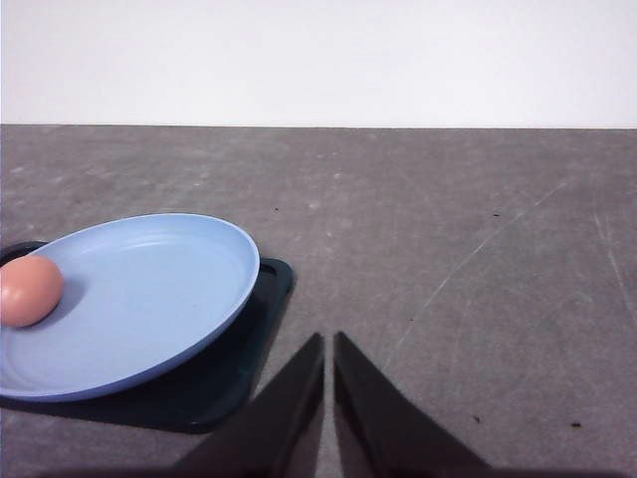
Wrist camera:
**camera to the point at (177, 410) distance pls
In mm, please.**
255 millimeters

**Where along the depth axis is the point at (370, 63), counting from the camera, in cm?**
65.8 centimeters

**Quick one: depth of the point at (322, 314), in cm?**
33.0 centimeters

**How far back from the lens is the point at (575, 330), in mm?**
309 millimeters

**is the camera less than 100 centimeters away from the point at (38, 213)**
yes

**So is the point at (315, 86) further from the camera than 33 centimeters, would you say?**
yes

